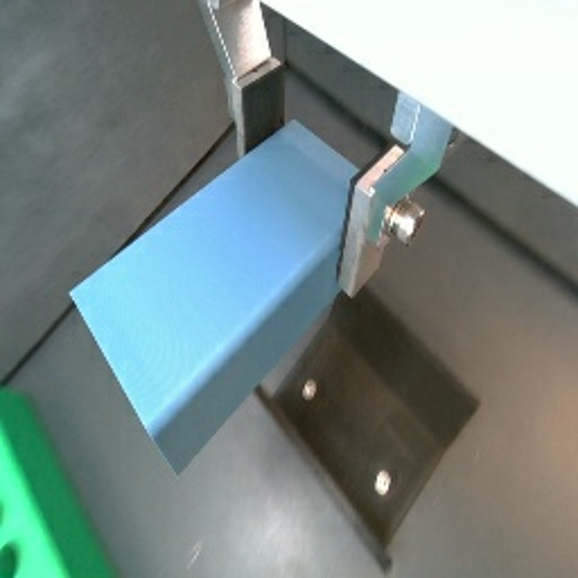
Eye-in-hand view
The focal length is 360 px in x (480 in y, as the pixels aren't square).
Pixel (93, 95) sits 35 centimetres from the camera.
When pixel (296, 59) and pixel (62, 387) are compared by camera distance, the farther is pixel (296, 59).
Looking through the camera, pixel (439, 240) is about 32 centimetres away.
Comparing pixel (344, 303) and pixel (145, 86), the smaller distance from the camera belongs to pixel (344, 303).
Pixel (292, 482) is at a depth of 28 centimetres.
